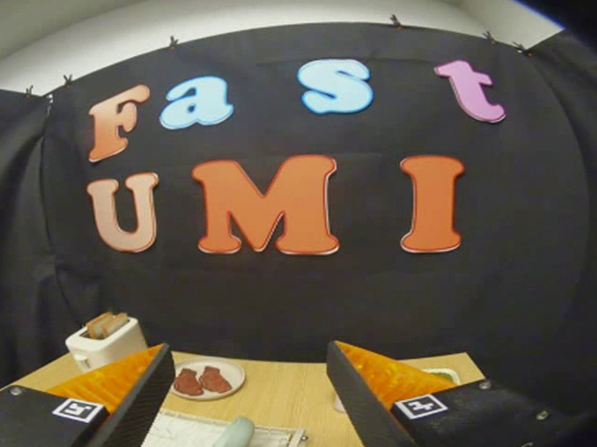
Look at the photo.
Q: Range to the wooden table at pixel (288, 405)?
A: 21.3 inches.
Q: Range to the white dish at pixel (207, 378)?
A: 24.0 inches.
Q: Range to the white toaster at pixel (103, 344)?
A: 20.3 inches.
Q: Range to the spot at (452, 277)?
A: 27.7 inches.
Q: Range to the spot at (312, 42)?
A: 28.7 inches.
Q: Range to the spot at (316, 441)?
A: 16.7 inches.
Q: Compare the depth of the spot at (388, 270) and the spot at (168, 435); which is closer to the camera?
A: The spot at (168, 435).
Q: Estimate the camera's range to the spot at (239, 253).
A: 30.3 inches.
